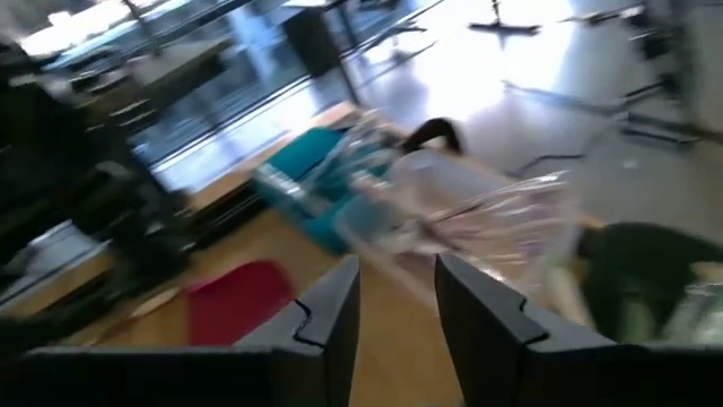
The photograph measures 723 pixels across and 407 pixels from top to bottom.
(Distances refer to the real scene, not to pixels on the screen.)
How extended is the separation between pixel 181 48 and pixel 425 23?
2.925 metres

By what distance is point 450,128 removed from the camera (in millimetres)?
475

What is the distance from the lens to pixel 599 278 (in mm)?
239

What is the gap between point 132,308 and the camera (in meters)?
0.459

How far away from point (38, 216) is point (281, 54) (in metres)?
2.859

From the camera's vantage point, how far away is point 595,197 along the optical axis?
1405 millimetres

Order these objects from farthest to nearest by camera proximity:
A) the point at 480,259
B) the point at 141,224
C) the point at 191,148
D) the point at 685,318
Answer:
the point at 191,148 > the point at 141,224 > the point at 480,259 > the point at 685,318

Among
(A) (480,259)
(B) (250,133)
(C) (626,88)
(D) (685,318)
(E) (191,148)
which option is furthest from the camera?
(E) (191,148)

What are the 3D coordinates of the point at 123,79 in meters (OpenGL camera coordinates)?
(-0.171, 0.086, -0.254)

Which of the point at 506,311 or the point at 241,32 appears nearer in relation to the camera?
the point at 506,311

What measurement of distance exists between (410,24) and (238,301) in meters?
3.486

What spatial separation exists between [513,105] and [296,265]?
195.1 centimetres

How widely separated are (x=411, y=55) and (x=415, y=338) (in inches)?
121.99

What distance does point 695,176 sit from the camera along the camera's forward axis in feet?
4.313

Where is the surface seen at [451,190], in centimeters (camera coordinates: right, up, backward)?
(7.8, 1.2, -34.7)

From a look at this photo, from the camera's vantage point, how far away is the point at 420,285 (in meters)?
0.284

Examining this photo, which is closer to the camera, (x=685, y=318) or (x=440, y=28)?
(x=685, y=318)

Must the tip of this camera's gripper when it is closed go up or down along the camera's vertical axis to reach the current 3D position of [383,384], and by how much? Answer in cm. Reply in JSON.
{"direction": "down", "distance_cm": 12.5}

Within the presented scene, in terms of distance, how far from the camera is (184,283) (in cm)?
46.9

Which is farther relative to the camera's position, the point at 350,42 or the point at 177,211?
the point at 350,42

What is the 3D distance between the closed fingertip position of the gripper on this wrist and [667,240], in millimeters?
194

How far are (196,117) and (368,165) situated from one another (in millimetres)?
3234

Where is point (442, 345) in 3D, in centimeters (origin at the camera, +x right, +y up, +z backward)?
(5.9, -11.5, -29.4)

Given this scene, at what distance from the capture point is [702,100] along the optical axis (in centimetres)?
157.9

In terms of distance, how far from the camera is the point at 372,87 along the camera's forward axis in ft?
9.547

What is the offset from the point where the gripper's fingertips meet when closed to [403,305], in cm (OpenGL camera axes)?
(2.2, -7.5, -22.5)

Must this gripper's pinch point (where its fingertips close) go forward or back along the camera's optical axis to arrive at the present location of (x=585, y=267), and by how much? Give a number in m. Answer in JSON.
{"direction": "forward", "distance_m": 0.136}
